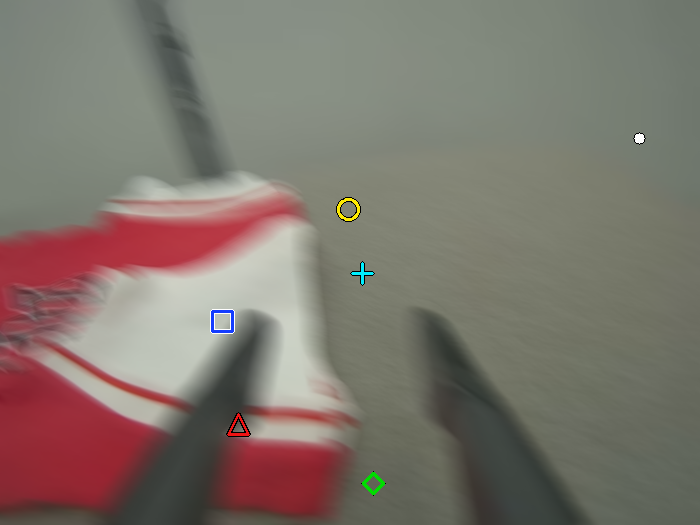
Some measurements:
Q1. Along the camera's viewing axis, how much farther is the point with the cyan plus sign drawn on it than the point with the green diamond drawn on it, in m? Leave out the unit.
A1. 0.091

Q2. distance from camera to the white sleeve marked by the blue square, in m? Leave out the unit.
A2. 0.170

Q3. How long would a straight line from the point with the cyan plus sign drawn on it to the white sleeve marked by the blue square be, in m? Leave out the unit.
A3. 0.088

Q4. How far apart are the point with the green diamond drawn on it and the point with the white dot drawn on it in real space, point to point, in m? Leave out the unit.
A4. 0.762

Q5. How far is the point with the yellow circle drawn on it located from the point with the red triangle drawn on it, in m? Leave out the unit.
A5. 0.230

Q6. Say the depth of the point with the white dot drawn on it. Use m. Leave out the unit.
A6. 0.636

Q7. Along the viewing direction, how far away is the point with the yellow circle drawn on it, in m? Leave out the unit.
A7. 0.292

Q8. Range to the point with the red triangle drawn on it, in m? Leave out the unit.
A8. 0.077

